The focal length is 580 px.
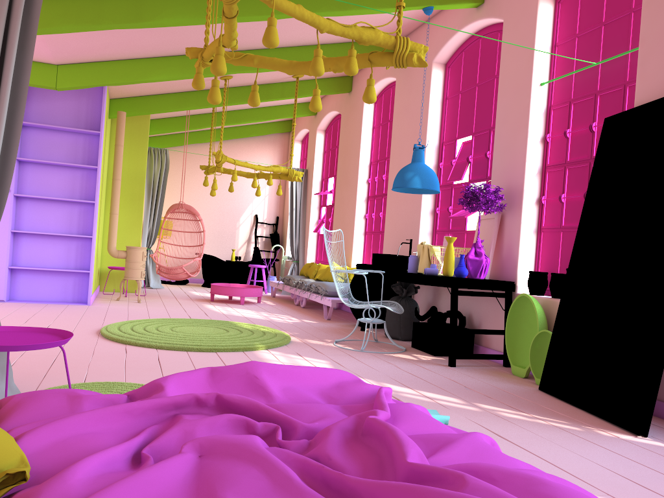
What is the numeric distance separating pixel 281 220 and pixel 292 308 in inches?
204

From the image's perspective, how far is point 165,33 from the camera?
6.38m

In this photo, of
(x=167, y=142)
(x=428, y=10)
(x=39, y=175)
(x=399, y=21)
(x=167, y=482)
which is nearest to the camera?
(x=167, y=482)

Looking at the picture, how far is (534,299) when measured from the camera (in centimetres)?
496

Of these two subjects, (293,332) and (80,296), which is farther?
(80,296)

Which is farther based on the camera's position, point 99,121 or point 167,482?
point 99,121

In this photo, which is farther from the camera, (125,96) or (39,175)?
(125,96)

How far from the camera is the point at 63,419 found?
1.61 meters

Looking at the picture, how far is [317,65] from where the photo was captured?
3697mm

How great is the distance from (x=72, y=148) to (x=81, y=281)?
183 cm

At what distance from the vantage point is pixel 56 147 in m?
7.77

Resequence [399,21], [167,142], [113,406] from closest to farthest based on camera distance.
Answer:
[113,406] < [399,21] < [167,142]

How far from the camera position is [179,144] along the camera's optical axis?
43.2 feet

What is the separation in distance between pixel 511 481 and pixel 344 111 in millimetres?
9558

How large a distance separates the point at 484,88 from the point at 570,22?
54.9 inches

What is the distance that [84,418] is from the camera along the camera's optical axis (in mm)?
1646

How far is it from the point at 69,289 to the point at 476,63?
6082mm

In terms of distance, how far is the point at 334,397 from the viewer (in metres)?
2.34

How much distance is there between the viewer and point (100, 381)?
3764mm

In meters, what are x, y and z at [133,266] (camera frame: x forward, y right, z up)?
(8.55, -2.95, -0.17)

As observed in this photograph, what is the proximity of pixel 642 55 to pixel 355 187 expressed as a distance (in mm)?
5770

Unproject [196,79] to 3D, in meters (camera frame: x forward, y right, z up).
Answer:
(4.37, -1.03, 1.34)

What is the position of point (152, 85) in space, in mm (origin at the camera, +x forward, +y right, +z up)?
(8512, -2654, 2522)
